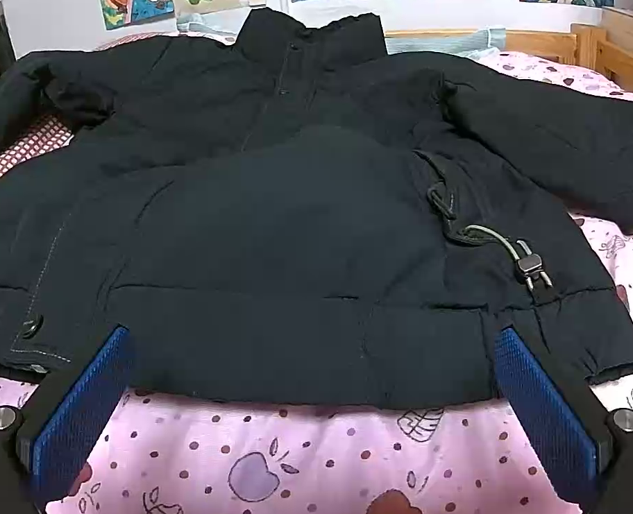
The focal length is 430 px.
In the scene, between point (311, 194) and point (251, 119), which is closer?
point (311, 194)

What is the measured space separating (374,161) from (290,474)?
5.82 inches

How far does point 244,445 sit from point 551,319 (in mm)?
123

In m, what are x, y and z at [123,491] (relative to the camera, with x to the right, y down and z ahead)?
(-0.071, 0.090, 0.131)

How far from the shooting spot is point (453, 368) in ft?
0.47

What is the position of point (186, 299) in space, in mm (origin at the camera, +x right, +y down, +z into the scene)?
(-48, 17, 156)

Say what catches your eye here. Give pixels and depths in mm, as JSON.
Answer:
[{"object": "pink quilt", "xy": [307, 485], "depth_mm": 130}]

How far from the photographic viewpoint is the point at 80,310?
0.16m

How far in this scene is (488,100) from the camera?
33.9cm

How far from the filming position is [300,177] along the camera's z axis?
0.626ft

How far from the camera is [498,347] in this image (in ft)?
0.36

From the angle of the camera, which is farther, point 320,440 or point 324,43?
point 324,43

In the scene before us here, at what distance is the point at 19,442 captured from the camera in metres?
0.06

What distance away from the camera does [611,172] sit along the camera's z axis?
0.854ft

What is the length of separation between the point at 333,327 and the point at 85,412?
3.56 inches

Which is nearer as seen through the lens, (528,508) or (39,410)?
(39,410)

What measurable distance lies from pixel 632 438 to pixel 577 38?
38.47 inches

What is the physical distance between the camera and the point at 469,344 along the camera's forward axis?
5.80 inches
